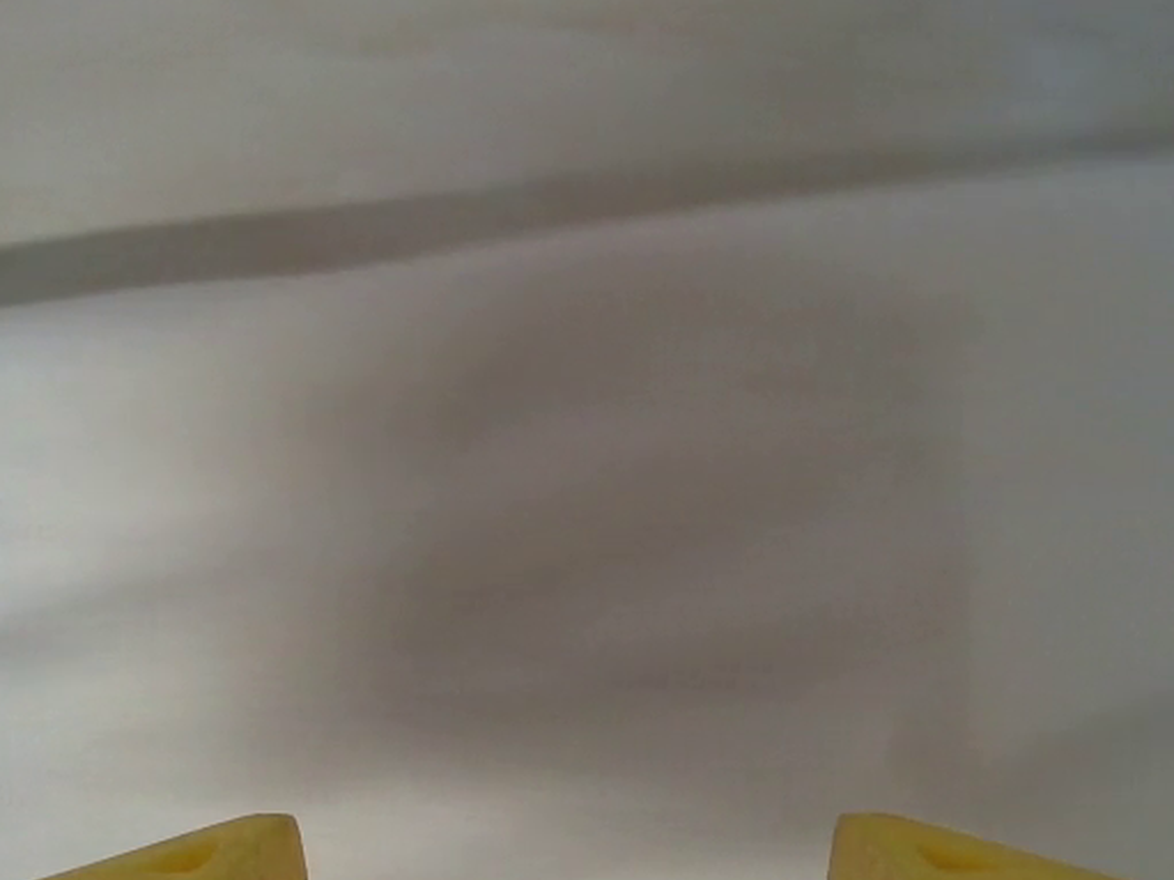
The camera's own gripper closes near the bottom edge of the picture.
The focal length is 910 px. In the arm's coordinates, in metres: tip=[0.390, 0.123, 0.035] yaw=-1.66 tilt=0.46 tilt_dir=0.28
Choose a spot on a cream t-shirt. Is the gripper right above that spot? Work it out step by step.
Cream t-shirt: pixel (607, 603)
Going straight down, the gripper lands at: (600, 783)
Gap right in the image ≈ 0.001 m
Gap up in the image ≈ 0.024 m
Image right, in the arm's axes = (cos(yaw), sin(yaw)) = (cos(-1.66), sin(-1.66)) = (-0.089, -0.996)
Image up, in the arm's axes = (-sin(yaw), cos(yaw)) = (0.996, -0.089)
Move = gap right × image right + gap up × image up = 0.001 × (-0.089, -0.996) + 0.024 × (0.996, -0.089) = (0.024, -0.003) m
Target = tip + move = (0.390, 0.123) + (0.024, -0.003) = (0.414, 0.120) m
Distance to move = √(0.024² + (-0.003)²) = 0.024 m
Lined up (within 0.02 m)? 0.024 ≥ 0.02, so no
